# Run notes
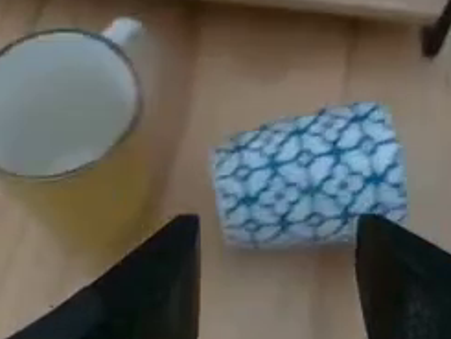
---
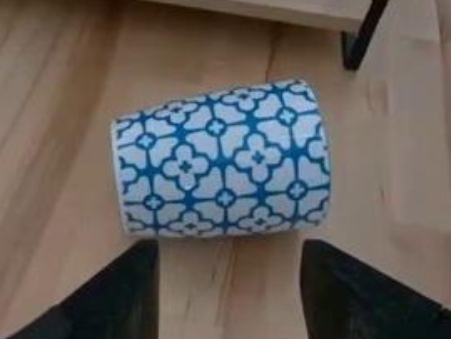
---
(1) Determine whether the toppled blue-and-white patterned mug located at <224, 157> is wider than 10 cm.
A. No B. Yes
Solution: A. No
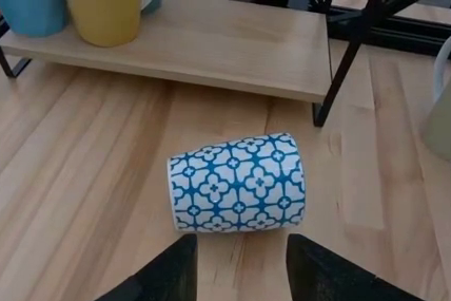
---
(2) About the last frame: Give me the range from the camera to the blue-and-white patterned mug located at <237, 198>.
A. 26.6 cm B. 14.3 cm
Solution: A. 26.6 cm
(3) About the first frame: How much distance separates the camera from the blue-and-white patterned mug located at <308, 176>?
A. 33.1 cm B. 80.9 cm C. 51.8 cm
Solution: A. 33.1 cm
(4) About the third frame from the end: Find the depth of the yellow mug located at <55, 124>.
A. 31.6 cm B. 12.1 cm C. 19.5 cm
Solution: A. 31.6 cm
